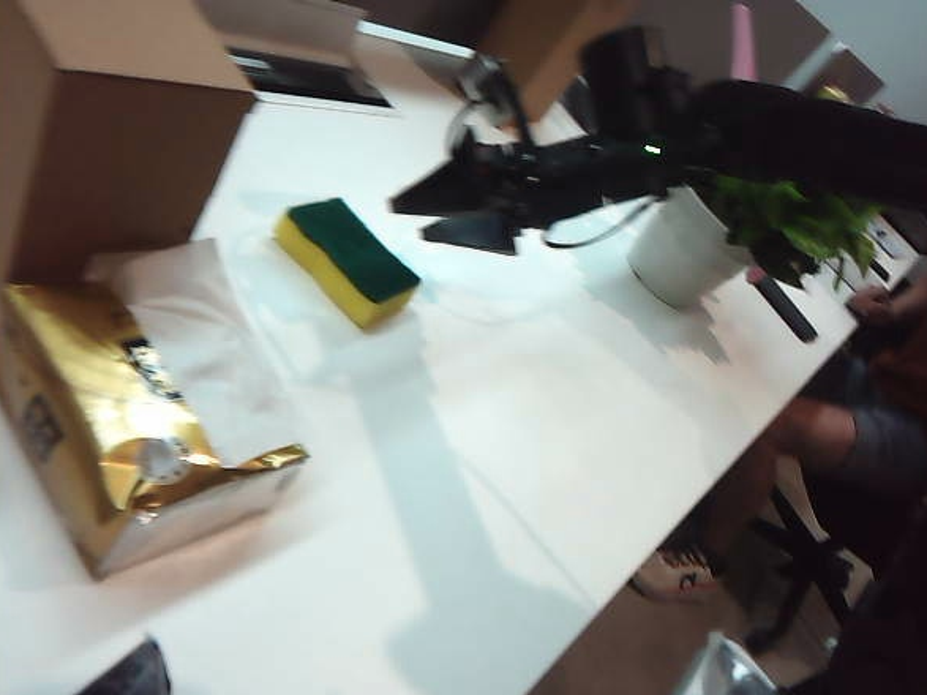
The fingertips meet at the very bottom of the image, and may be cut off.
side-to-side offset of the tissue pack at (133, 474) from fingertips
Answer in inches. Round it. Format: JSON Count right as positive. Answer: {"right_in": -6}
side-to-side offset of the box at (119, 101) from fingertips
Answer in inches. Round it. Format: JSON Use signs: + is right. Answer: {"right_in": -6}
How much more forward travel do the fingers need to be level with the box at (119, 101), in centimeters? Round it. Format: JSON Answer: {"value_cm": 25}
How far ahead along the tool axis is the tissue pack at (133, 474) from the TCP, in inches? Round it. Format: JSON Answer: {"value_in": 7}
